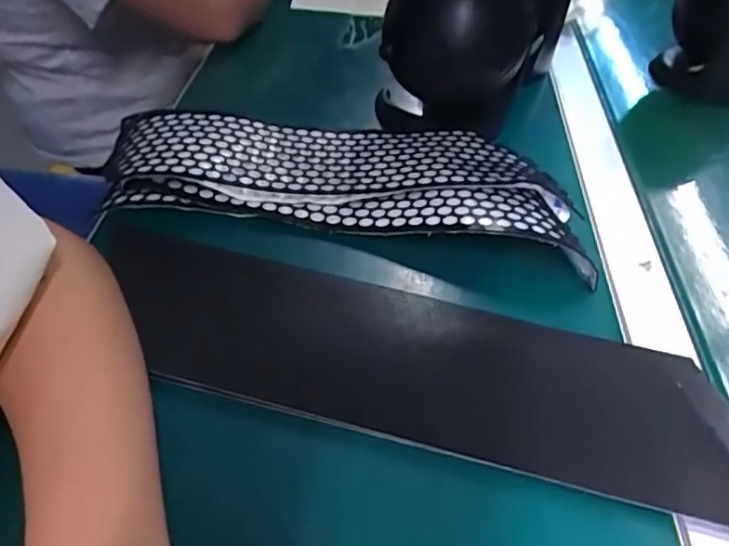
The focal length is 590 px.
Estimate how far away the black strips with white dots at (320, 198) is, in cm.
44.1
